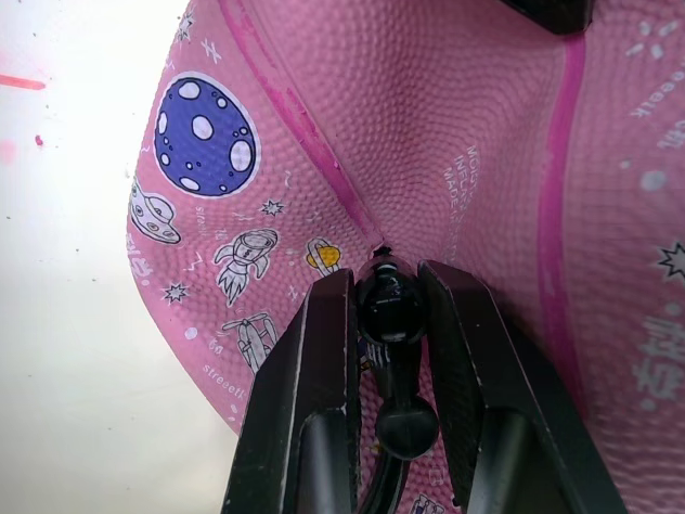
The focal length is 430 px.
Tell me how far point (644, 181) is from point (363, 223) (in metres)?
0.06

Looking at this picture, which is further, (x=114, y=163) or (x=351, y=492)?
(x=114, y=163)

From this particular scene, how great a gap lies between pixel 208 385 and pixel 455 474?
0.236 ft

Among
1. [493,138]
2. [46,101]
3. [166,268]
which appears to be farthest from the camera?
[46,101]

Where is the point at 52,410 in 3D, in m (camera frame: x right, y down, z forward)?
(-0.097, 0.051, 0.142)

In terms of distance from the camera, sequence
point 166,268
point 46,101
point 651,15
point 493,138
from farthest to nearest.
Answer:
point 46,101 → point 166,268 → point 493,138 → point 651,15

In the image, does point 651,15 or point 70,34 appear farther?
point 70,34

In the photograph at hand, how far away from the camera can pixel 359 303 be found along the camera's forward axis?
92 mm

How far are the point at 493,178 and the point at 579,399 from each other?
0.04 meters

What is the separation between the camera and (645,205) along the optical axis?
61 millimetres

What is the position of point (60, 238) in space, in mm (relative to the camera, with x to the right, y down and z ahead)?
(-94, -6, 140)

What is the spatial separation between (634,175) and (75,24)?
0.556 ft

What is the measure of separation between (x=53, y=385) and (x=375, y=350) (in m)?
0.12

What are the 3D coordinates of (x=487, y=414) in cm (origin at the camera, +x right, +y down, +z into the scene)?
(2.0, 2.2, 5.9)

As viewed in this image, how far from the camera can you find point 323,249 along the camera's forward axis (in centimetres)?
11.1

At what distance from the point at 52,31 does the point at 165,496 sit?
166mm

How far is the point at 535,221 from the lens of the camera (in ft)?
0.24

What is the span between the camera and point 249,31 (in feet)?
0.25

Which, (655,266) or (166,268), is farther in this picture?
(166,268)

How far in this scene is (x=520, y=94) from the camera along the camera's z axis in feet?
0.26

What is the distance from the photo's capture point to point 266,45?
75 millimetres

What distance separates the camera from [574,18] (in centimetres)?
6.5

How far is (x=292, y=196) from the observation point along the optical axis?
9.6 cm
